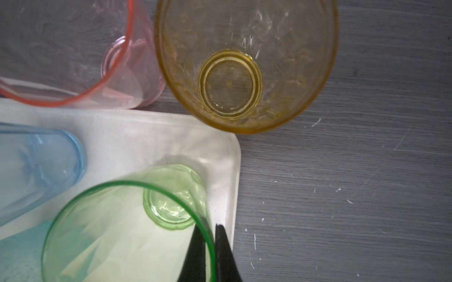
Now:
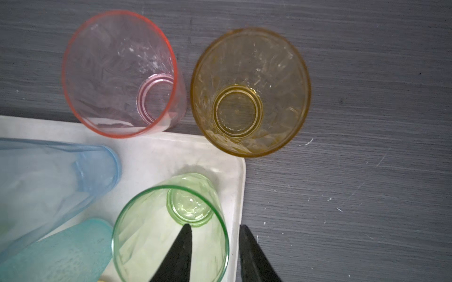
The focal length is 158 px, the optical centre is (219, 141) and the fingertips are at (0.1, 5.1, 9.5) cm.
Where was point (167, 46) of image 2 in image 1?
out of view
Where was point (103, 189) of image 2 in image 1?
[61, 184]
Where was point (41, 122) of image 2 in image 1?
out of view
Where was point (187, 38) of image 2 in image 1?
out of view
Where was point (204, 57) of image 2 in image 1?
out of view
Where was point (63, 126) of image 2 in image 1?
[9, 105]
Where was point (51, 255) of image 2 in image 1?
out of view
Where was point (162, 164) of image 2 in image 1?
[137, 152]
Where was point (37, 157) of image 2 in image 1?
out of view
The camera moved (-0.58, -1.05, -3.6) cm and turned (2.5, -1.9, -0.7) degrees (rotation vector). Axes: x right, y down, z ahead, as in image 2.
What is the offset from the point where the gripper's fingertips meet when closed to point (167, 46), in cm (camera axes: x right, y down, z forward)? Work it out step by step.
Match in image 1: out of view, so can't triangulate
Depth by eye ≈ 11.3 cm
Right of the camera ≈ -3.7 cm
Down from the camera ≈ -6.4 cm
From the fingertips = (right, down, depth) − fingertips = (-3.7, -6.4, 11.3) − (0.1, 5.1, 9.5) = (-3.8, -11.5, 1.8) cm
Between the fingers? no
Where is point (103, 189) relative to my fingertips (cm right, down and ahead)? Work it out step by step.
Match in image 1: (61, 184)
Lens distortion: small
With the camera's turn undone = (61, 184) rotated by (-2.5, 1.9, 0.7) degrees = (69, 188)
Disparity in x = 69 − 103 = -34 px
Pixels from centre = 69 − 219 = -150 px
Depth = (focal length × move right − pixels from centre × move ahead) / disparity = (158 × (-0.58) − (-150) × (-3.6)) / (-34) = (-91.64 − 540) / (-34) = -631.64 / (-34) = 18.6 cm
Right of the camera ≈ -13.6 cm
Down from the camera ≈ 5.3 cm
From the fingertips = (right, down, depth) − fingertips = (-13.6, 5.3, 18.6) − (0.1, 5.1, 9.5) = (-13.7, 0.2, 9.1) cm
Between the fingers? no
